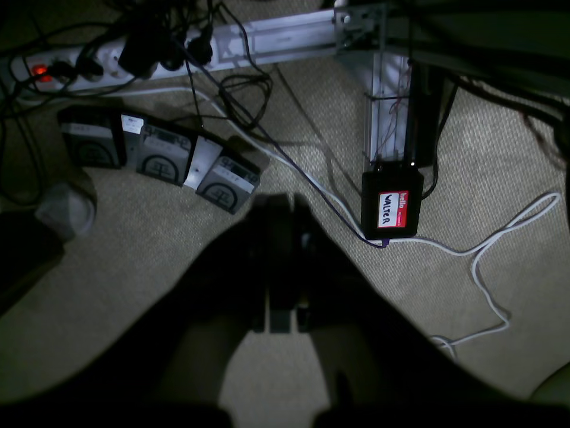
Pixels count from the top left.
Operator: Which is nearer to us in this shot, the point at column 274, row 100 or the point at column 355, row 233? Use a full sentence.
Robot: Comparing the point at column 274, row 100 and the point at column 355, row 233, the smaller distance from the camera belongs to the point at column 274, row 100.
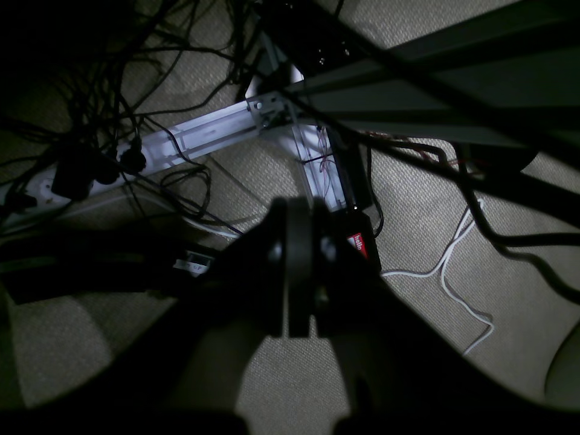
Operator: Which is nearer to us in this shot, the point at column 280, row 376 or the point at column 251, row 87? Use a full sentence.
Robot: Comparing the point at column 280, row 376 and the point at column 251, row 87, the smaller distance from the camera belongs to the point at column 251, row 87.
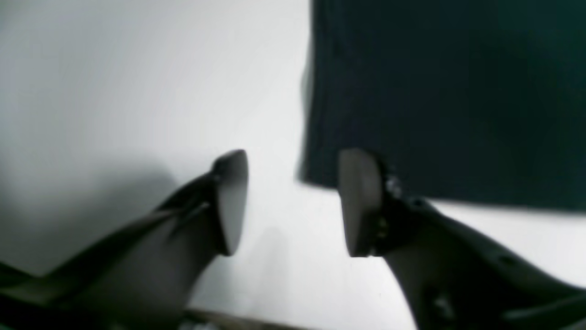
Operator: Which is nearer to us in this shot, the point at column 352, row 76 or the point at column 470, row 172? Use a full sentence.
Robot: Comparing the point at column 352, row 76 and the point at column 470, row 172, the smaller distance from the camera belongs to the point at column 470, row 172.
